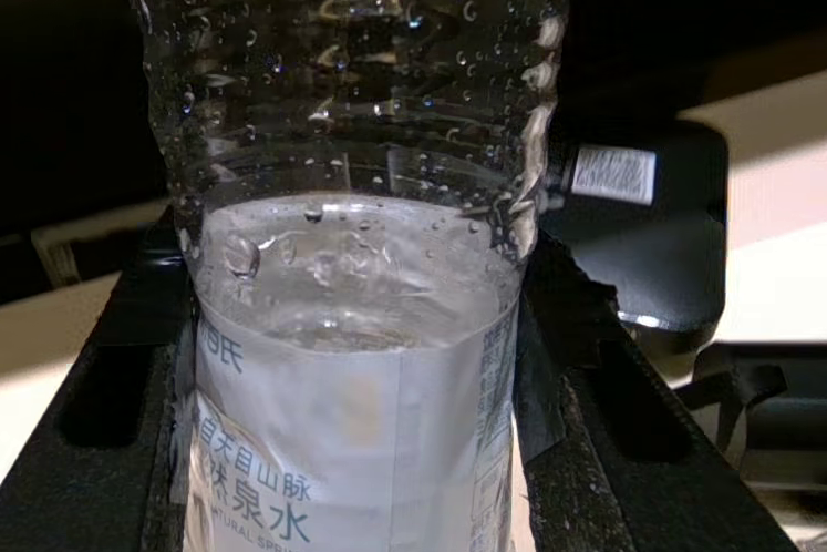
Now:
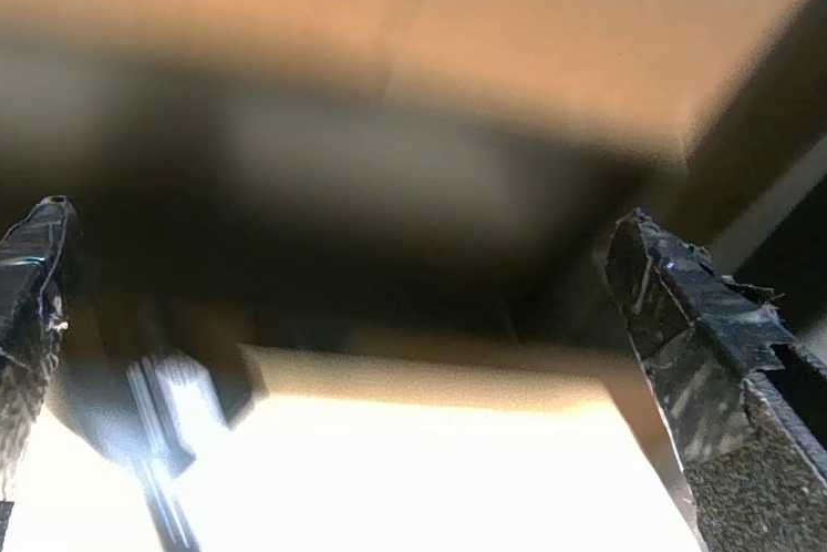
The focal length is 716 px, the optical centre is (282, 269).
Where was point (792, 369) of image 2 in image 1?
on the gripper
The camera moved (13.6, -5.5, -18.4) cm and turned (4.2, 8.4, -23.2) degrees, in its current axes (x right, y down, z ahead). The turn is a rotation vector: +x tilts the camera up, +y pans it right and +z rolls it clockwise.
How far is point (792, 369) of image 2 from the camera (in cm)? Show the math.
Same point in image 1: it moves with the camera, so can't triangulate
Depth ≈ 8.5 cm
